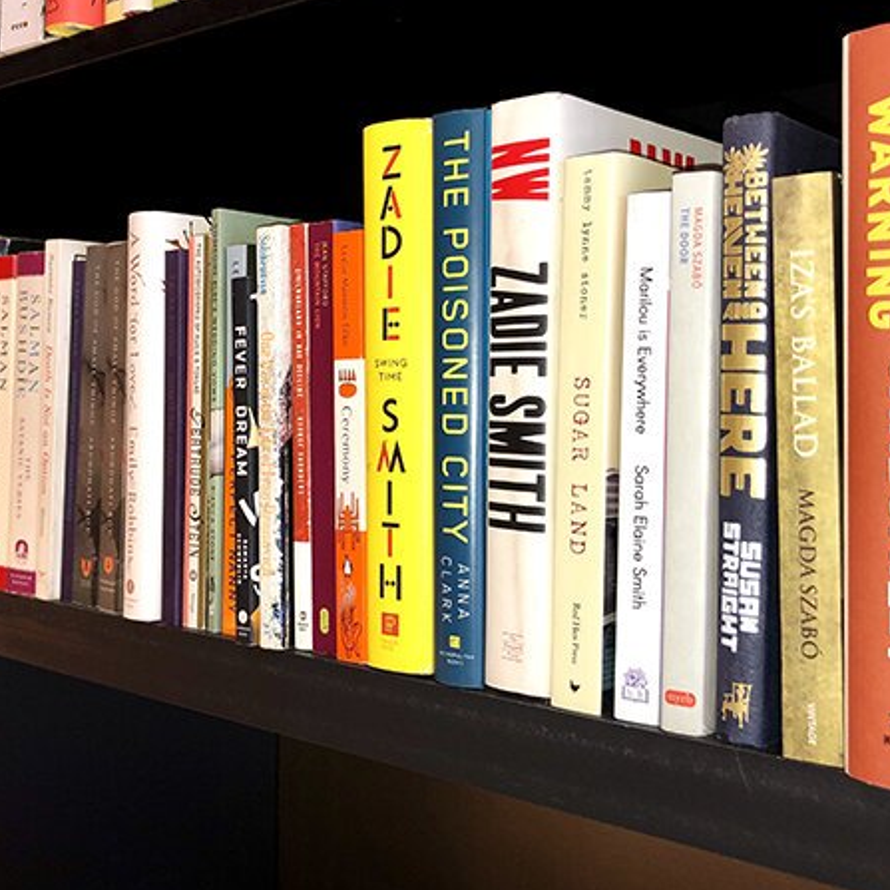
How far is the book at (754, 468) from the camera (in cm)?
48.4
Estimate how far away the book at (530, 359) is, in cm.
55.7
